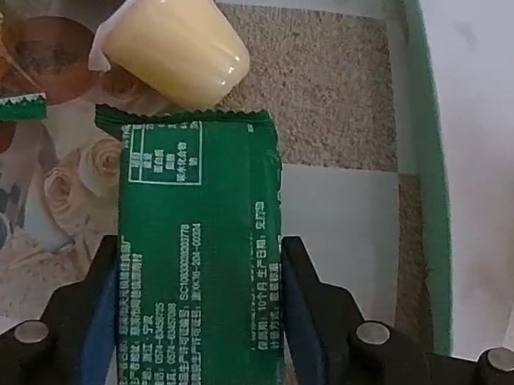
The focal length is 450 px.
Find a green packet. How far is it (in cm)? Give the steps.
Pixel: (200, 243)
Edges: (115, 257), (280, 254)
Size in the image = sqrt((280 - 115)^2 + (257 - 254)^2) = 165 px
Actual size: about 4.0 cm
Distance = focal length * actual size / size in the image = 450 * 4.0 / 165 = 10.9 cm
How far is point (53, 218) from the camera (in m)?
0.138
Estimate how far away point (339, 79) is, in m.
0.152
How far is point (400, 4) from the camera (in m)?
0.163
